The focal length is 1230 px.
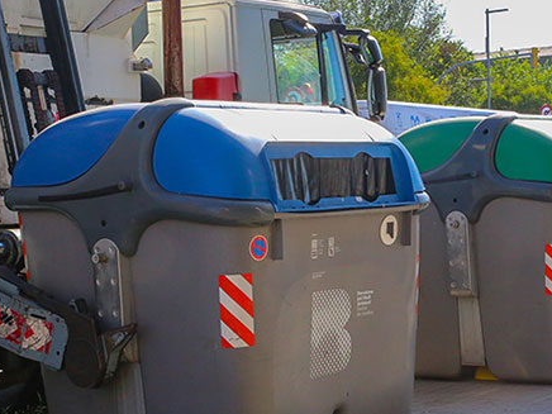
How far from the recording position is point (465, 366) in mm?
8376

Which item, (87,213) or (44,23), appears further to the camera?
(44,23)

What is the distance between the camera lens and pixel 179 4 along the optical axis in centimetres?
921

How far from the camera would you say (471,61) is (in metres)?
51.9

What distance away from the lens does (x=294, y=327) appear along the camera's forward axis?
565 centimetres

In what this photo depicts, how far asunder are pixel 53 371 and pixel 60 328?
0.32 metres

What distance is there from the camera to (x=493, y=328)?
8.06m

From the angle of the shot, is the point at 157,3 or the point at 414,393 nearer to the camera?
the point at 414,393

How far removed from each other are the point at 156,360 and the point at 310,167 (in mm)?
1136

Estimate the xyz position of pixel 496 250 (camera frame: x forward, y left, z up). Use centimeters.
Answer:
(797, -144, -28)

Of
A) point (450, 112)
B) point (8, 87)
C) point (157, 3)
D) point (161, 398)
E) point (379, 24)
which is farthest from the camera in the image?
point (379, 24)

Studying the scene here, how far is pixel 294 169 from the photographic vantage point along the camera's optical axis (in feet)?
18.7

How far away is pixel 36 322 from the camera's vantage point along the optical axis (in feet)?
18.9

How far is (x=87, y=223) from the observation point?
5.68m

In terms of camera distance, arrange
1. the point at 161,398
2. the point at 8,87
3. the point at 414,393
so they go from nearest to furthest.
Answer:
the point at 161,398, the point at 8,87, the point at 414,393

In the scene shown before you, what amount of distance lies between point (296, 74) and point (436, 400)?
3153 millimetres

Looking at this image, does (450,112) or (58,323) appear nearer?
(58,323)

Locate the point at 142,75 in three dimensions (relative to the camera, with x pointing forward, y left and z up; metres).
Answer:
(8.73, 0.93, 0.92)

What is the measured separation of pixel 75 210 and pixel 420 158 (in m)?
3.23

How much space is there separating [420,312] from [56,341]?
330 centimetres

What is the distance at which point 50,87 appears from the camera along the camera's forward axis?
7226 mm

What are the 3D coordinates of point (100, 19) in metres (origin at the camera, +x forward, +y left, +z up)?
(8.02, 1.12, 1.20)

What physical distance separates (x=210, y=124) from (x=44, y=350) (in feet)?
4.29
